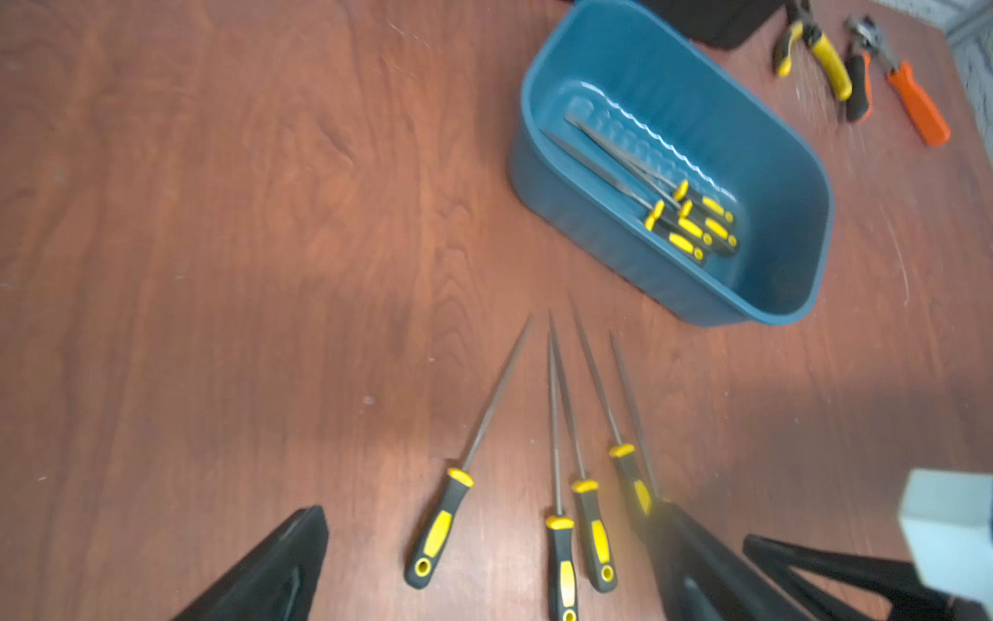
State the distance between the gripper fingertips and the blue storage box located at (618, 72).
0.338 m
